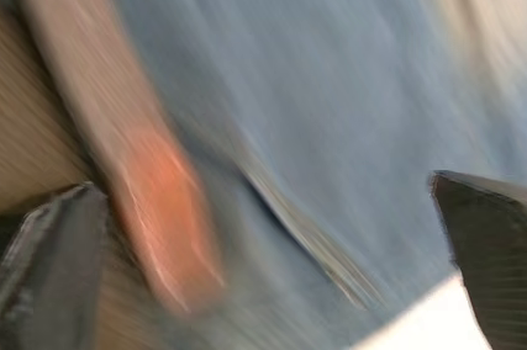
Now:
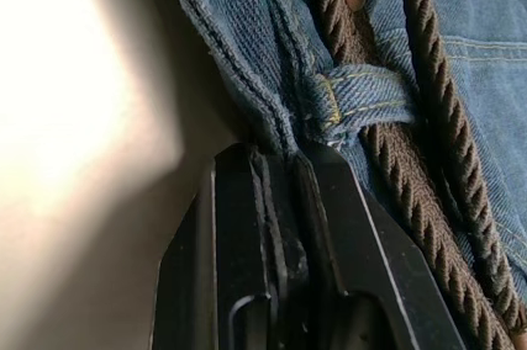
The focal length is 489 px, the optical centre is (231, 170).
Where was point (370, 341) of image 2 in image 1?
on the gripper
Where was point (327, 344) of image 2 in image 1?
on the gripper
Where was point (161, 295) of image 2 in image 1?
on the gripper
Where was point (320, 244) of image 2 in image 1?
on the gripper
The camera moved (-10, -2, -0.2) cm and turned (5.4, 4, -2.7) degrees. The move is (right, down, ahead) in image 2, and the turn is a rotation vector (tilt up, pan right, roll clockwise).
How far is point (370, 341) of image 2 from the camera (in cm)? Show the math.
In image 1: it moves with the camera, so can't triangulate
Estimated depth ≈ 5.9 cm
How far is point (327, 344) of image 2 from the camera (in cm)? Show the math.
In image 1: it moves with the camera, so can't triangulate
Estimated depth ≈ 6.2 cm
